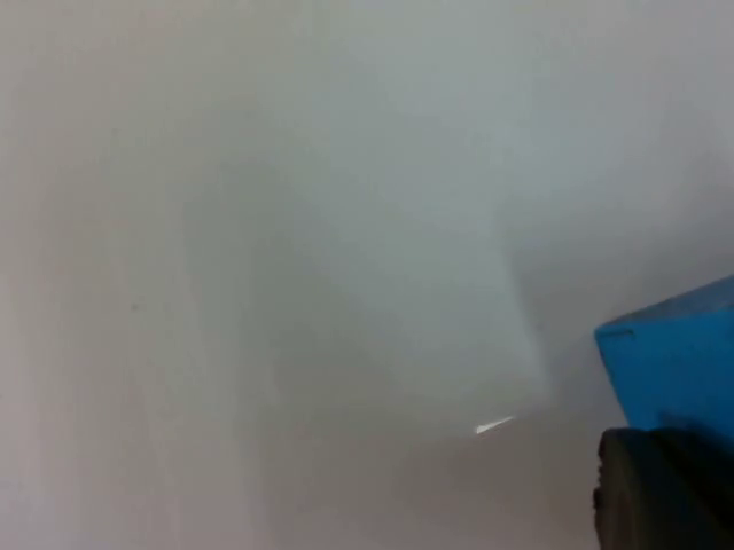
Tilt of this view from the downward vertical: 11 deg
